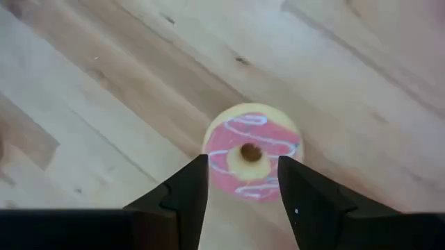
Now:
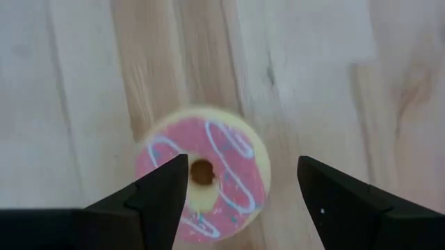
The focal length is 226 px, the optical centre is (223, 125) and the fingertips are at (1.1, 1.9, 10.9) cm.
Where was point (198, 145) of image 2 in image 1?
[232, 139]
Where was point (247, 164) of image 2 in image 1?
[268, 127]
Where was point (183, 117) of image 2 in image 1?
[211, 132]
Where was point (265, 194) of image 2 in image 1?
[298, 134]
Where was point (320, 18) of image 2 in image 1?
out of view
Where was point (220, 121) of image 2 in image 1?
[232, 117]
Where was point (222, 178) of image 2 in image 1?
[262, 146]
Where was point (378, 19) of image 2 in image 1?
out of view
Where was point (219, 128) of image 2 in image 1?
[234, 120]
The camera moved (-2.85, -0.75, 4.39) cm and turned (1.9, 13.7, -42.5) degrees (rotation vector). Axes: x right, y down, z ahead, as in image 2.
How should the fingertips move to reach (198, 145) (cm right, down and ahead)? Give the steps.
In image 1: (232, 139)
Lens distortion: small
With the camera's turn undone = (232, 139) rotated by (-1.9, -13.7, 42.5) degrees = (167, 129)
Parallax in x = 167 - 198 = -31 px
Pixels from centre = 167 - 223 = -56 px
Depth = (focal length × move right - pixels from centre × move ahead) / parallax = (226 × (-2.85) - (-56) × 4.39) / (-31) = (-644.1 - (-245.84)) / (-31) = -398.26 / (-31) = 12.8 cm
Right of the camera = (x - centre x) × depth / focal length = (198 - 223) × 12.8 / 226 = -1.4 cm
Down from the camera = (y - centre y) × depth / focal length = (145 - 125) × 12.8 / 226 = 1.1 cm
From the fingertips = (right, down, depth) - fingertips = (-1.4, 1.1, 12.8) - (1.1, 1.9, 10.9) = (-2.5, -0.8, 1.9) cm
Between the fingers? no
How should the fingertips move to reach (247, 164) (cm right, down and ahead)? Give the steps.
In image 1: (268, 127)
Lens distortion: small
With the camera's turn undone = (268, 127) rotated by (-1.9, -13.7, 42.5) degrees = (203, 144)
Parallax in x = 203 - 247 = -44 px
Pixels from centre = 203 - 223 = -20 px
Depth = (focal length × move right - pixels from centre × move ahead) / parallax = (226 × (-2.85) - (-20) × 4.39) / (-44) = (-644.1 - (-87.8)) / (-44) = -556.3 / (-44) = 12.6 cm
Right of the camera = (x - centre x) × depth / focal length = (247 - 223) × 12.6 / 226 = 1.3 cm
Down from the camera = (y - centre y) × depth / focal length = (164 - 125) × 12.6 / 226 = 2.2 cm
From the fingertips = (right, down, depth) - fingertips = (1.3, 2.2, 12.6) - (1.1, 1.9, 10.9) = (0.2, 0.3, 1.7) cm
Between the fingers? maybe
